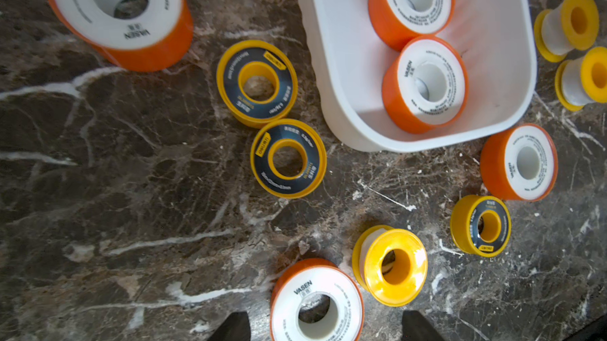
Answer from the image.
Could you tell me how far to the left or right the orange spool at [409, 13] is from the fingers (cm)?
7.1 centimeters to the right
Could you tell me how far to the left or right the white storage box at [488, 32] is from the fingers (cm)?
13.5 centimeters to the right
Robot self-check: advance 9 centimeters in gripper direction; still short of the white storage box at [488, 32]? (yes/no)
Yes
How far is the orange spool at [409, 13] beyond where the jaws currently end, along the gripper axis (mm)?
169 millimeters
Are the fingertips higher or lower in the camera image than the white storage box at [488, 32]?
Lower
